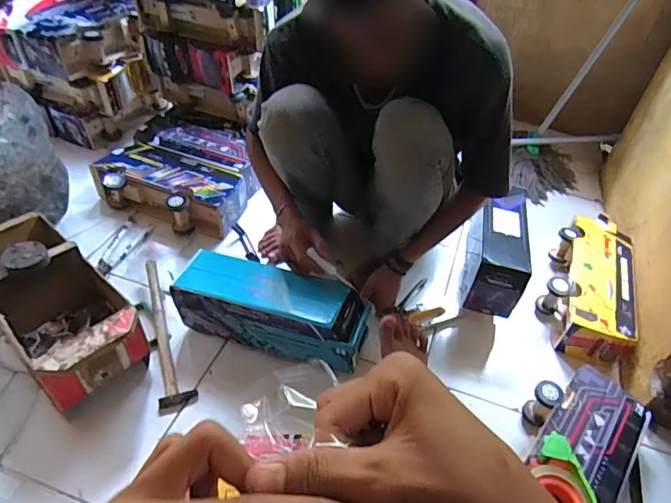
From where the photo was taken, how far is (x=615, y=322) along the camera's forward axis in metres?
0.89

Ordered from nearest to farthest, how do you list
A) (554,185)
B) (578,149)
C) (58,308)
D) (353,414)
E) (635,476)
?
(353,414), (635,476), (58,308), (554,185), (578,149)

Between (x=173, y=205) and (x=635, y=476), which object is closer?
(x=635, y=476)

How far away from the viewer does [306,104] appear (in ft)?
2.58

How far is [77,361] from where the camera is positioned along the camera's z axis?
0.72 m

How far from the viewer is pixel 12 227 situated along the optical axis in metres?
0.91

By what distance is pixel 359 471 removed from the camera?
20.8 centimetres

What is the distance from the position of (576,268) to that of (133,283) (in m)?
0.99

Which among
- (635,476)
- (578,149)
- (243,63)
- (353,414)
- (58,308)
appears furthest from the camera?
(578,149)

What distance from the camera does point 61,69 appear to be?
1197 mm

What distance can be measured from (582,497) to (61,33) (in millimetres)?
1429

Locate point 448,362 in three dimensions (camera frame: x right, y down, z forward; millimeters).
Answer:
(261, 256, 1041)

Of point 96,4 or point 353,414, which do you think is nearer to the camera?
point 353,414

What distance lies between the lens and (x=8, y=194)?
0.99 meters

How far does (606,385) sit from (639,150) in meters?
0.75

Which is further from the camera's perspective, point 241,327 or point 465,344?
point 465,344

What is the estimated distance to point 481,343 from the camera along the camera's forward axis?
3.370 ft

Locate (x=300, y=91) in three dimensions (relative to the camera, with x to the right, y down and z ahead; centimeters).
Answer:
(-5.7, -26.7, 77.6)

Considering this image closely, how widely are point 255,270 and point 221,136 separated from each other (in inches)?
21.04

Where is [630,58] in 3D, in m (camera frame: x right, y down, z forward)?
(0.944, -0.619, 1.411)

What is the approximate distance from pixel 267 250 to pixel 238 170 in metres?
0.22

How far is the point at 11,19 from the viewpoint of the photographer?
1.20 m

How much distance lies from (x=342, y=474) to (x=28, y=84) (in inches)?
58.67
